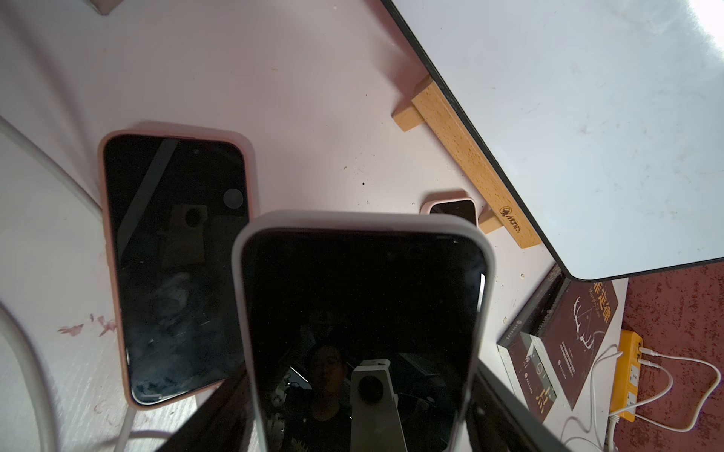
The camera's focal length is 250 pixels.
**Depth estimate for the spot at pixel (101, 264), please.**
Depth: 0.148 meters.

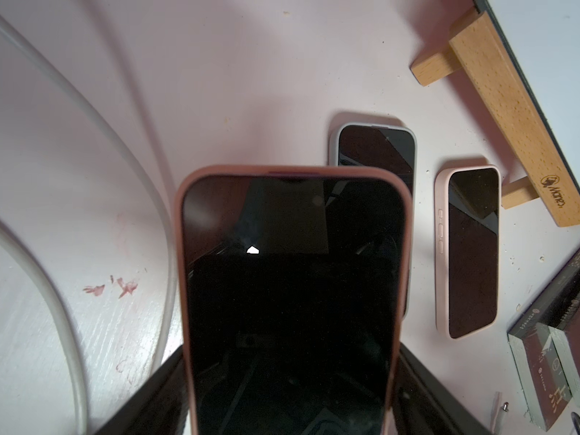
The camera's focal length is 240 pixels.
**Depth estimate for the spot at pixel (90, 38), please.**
Depth: 0.126 meters.

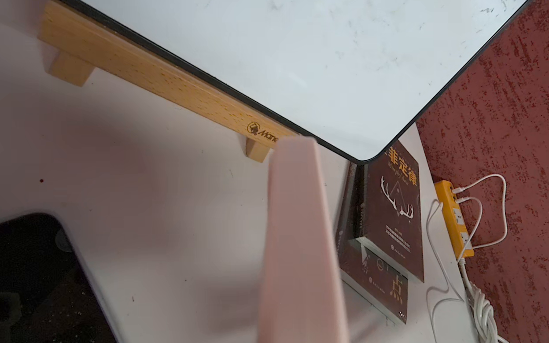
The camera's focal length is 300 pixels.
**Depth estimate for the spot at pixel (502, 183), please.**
Depth: 0.595 meters.

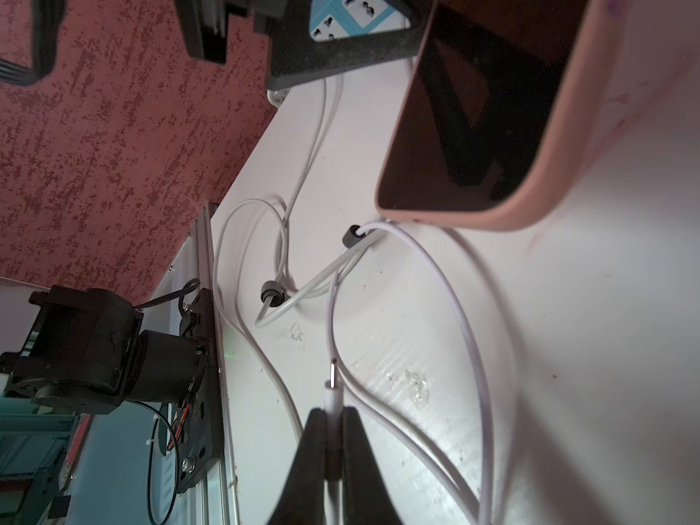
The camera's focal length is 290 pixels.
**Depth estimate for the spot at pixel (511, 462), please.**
Depth: 0.120 meters.

